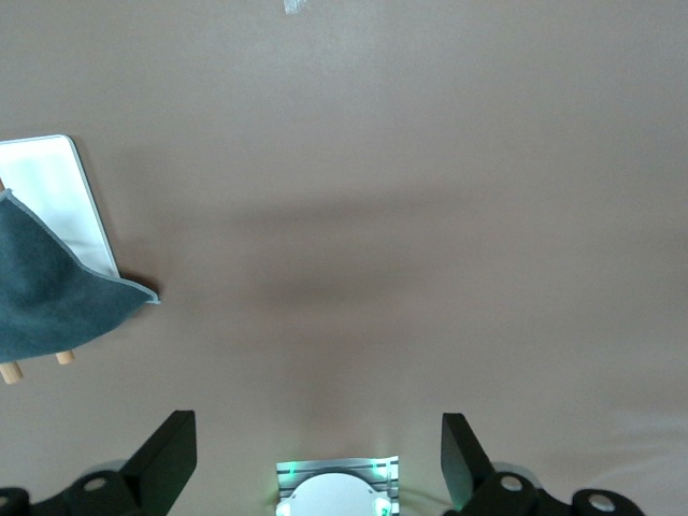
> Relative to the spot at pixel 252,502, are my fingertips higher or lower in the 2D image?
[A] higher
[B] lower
A
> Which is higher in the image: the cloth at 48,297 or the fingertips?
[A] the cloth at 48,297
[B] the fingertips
A
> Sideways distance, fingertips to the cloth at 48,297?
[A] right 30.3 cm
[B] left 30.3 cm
B
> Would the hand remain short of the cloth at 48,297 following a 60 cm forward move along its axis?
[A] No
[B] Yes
A
